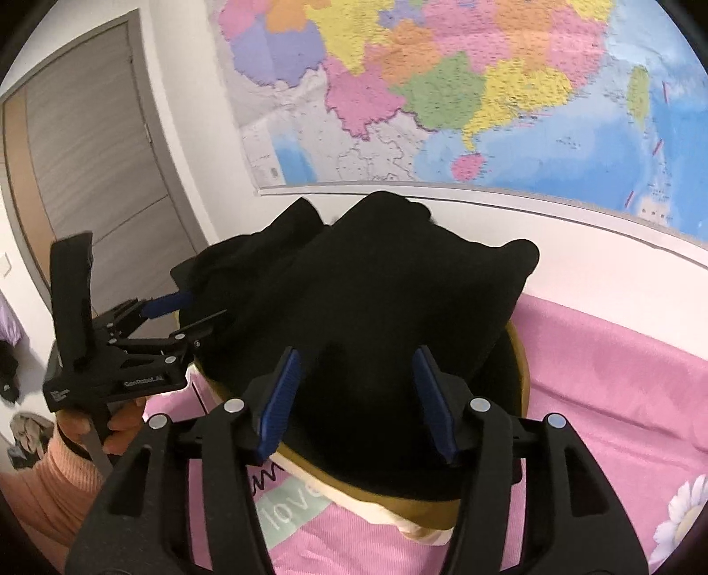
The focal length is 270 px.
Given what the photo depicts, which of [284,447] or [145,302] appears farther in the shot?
[145,302]

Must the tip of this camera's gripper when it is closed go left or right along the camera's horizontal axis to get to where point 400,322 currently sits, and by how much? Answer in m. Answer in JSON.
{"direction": "right", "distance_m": 0.025}

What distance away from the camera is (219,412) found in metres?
0.068

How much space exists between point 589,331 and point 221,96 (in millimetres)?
777

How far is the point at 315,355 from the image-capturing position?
15.9cm

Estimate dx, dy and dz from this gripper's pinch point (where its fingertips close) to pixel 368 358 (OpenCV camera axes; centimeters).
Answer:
(0.7, 0.1, 2.0)

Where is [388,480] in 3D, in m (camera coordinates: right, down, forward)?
(0.017, 0.096, 0.114)

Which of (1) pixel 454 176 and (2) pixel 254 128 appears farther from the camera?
(2) pixel 254 128

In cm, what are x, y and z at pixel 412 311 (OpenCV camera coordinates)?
(3.4, 1.3, 16.3)

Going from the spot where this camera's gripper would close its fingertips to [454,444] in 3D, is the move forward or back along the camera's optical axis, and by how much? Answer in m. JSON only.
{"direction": "back", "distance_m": 0.068}

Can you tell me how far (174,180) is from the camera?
0.979 metres

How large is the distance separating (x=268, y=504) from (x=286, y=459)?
7.9cm

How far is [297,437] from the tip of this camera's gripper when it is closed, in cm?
5.9

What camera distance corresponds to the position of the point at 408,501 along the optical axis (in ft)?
0.389

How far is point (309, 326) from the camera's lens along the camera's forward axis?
17.4cm

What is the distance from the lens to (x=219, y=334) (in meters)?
0.181

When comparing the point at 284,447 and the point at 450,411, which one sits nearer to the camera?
the point at 450,411

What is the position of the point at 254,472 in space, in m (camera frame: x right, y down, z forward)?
(-0.099, 0.179, 0.214)

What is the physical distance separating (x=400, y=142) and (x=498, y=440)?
0.285 m

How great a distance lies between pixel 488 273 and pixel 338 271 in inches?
4.17

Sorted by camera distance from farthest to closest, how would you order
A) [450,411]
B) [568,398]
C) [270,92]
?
[270,92], [568,398], [450,411]

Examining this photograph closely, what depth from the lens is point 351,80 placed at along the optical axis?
9.72 inches

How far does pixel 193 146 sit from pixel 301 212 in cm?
84.3

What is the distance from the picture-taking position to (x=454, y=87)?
0.180m

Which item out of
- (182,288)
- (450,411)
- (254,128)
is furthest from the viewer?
(254,128)

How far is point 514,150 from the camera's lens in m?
0.181

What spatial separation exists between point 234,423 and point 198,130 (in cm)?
95.5
